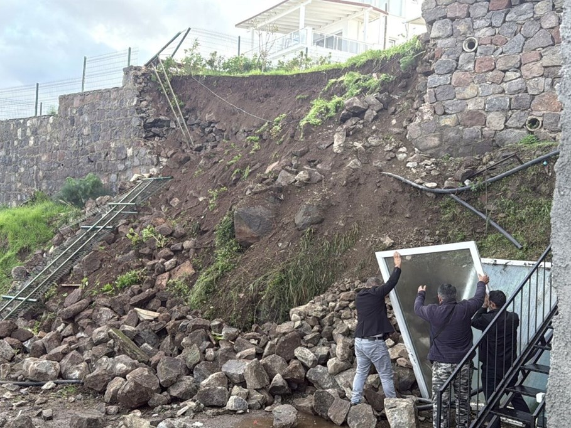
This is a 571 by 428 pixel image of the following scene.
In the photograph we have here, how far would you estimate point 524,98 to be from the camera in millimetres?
10124

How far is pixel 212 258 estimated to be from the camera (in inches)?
421

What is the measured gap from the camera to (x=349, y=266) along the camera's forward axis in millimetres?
9264

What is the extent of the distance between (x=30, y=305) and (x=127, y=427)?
218 inches

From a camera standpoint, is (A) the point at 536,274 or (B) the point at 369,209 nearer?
(A) the point at 536,274

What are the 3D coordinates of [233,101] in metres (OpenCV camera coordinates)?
(-1.20, -2.60, 15.43)

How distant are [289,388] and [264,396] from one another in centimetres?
42

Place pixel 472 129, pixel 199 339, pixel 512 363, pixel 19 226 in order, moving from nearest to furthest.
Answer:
pixel 512 363
pixel 199 339
pixel 472 129
pixel 19 226

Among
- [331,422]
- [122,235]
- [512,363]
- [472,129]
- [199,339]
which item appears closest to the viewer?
[512,363]

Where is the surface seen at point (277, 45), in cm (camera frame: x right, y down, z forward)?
(-29, -644, 2542)

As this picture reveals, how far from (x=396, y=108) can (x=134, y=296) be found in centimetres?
538

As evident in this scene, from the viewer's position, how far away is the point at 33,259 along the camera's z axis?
1353 cm

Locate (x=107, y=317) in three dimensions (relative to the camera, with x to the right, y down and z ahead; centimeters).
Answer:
(-266, 154, 986)

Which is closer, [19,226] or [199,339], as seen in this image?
[199,339]

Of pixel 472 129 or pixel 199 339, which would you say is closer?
pixel 199 339

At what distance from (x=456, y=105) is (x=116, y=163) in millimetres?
8795

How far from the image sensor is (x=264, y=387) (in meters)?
7.55

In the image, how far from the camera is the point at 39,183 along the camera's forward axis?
18078 millimetres

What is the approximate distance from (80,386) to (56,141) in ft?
36.3

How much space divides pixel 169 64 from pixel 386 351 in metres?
11.3

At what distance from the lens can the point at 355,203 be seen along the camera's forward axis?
1012 cm

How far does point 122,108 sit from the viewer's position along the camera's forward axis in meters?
16.3

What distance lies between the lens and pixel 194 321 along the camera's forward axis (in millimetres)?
8968
